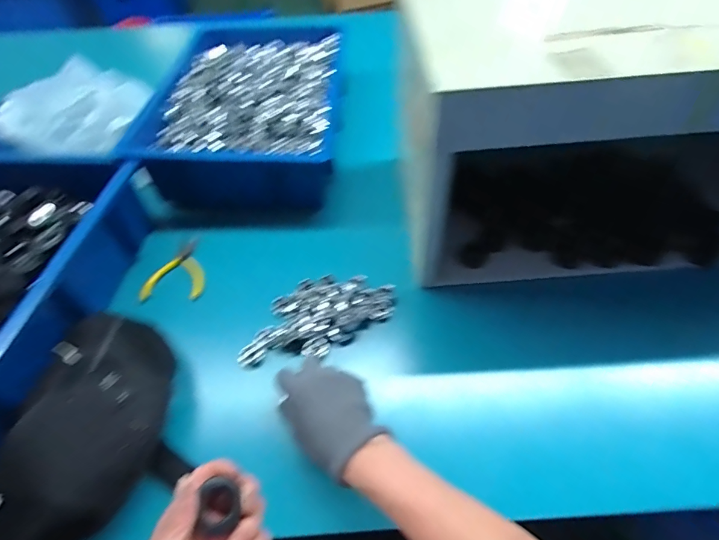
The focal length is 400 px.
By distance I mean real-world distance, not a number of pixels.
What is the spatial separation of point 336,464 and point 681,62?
0.444 m

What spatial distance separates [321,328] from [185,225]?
321 millimetres

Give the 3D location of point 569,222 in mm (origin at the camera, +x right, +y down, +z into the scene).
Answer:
(298, -67, 562)

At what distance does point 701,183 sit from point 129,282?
0.765 m

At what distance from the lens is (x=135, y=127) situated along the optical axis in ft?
1.980

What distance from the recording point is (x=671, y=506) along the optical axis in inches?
14.86

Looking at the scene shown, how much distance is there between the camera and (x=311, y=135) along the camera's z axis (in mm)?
647

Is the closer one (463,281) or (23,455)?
(23,455)

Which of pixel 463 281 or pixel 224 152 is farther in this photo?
pixel 224 152

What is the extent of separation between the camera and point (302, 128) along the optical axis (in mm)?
652

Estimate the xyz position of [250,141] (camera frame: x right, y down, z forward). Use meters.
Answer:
(-0.180, -0.211, 0.652)

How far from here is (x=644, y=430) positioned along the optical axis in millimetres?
451

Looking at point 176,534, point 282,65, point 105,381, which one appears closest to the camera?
point 176,534

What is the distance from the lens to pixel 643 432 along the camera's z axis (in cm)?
44.7

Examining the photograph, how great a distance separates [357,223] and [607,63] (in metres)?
0.399

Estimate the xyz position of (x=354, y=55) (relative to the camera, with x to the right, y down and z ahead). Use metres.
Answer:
(-0.008, -0.389, 0.721)

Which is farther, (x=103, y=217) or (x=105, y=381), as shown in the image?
(x=103, y=217)

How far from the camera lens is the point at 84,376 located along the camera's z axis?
398mm

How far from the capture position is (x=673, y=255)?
0.534 meters

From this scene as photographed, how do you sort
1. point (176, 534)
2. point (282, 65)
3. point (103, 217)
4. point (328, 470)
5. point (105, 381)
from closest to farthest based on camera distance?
point (176, 534), point (328, 470), point (105, 381), point (103, 217), point (282, 65)

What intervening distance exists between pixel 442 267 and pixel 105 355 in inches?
16.24

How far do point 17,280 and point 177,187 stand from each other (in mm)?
226

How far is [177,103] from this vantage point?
67.3 cm
